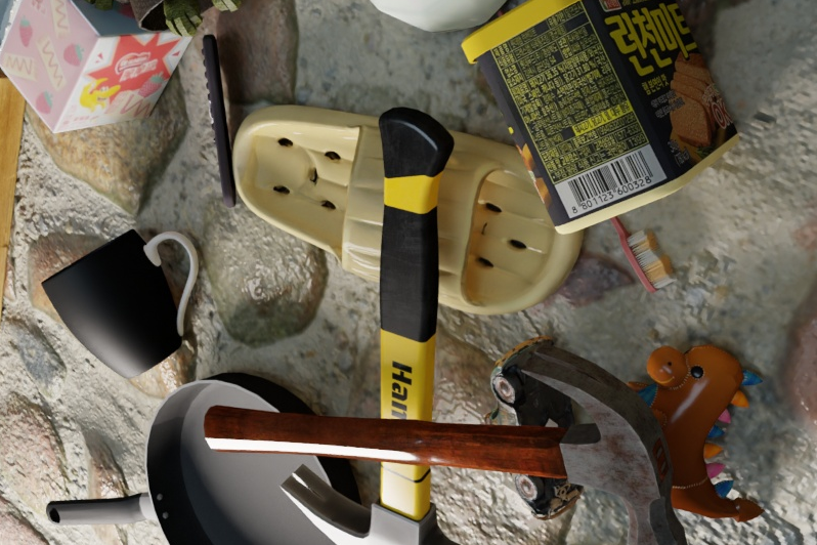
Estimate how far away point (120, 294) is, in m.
0.70
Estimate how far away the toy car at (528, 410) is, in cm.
57.4
